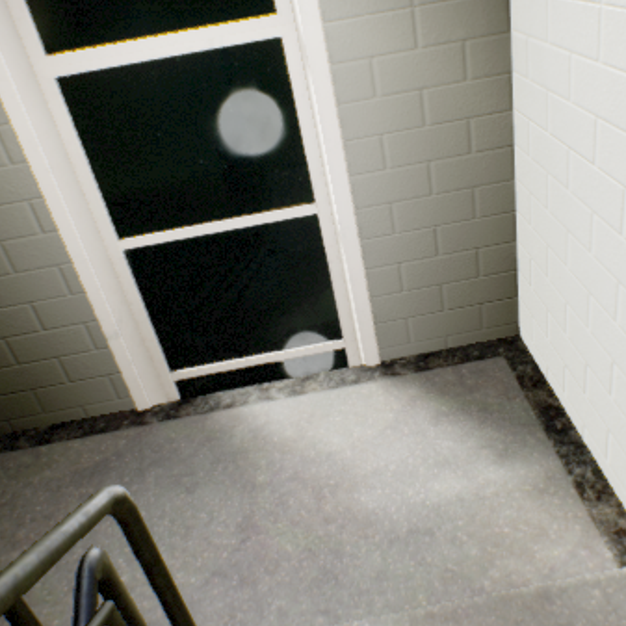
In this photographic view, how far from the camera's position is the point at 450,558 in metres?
2.25

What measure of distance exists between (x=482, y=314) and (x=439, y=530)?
3.99 feet

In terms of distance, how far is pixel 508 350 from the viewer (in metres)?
3.13

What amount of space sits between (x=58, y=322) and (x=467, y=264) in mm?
2056

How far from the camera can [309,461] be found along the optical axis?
2.78 meters

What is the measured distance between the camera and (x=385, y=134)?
2585mm

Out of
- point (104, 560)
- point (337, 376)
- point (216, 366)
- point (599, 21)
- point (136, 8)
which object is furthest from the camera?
point (216, 366)

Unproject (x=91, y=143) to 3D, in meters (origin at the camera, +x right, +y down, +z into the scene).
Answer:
(-1.00, -0.79, 2.75)

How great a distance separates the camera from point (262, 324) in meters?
3.33

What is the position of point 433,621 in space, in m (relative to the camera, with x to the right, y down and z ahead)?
(0.38, 0.94, 1.90)

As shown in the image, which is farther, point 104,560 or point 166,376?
point 166,376

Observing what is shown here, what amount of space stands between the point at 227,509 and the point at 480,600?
1157 millimetres

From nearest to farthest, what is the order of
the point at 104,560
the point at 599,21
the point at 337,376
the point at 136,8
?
the point at 104,560 → the point at 599,21 → the point at 136,8 → the point at 337,376

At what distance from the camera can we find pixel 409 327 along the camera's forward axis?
3.16 metres

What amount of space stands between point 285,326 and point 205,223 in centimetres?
74

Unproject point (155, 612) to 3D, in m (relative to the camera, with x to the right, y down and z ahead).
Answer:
(-0.57, 1.09, 2.34)

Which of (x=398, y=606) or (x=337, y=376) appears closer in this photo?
(x=398, y=606)

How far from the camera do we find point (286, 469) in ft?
9.10

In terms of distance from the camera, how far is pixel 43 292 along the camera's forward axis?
2955mm

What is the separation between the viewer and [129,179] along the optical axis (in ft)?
9.36

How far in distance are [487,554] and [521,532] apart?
0.16 metres

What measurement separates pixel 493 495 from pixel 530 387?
2.20 feet

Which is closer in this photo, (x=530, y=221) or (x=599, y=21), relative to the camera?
(x=599, y=21)
